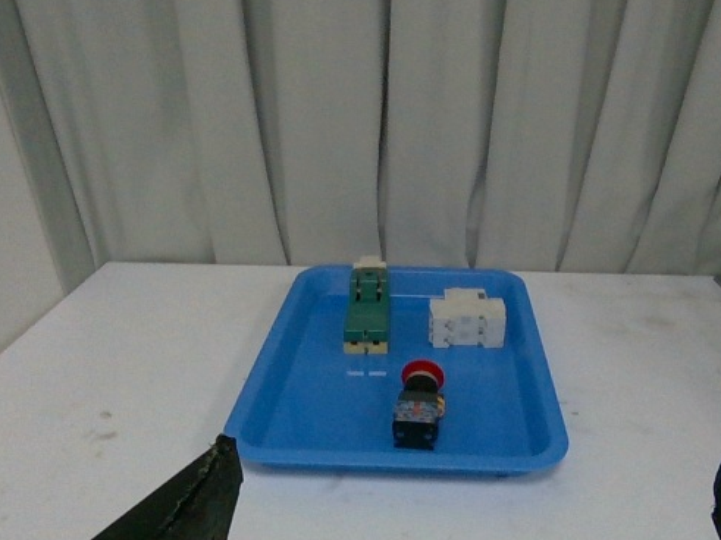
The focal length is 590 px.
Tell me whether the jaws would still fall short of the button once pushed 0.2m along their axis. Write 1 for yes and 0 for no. 1
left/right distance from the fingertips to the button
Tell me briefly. 0.004m left to line up with the button.
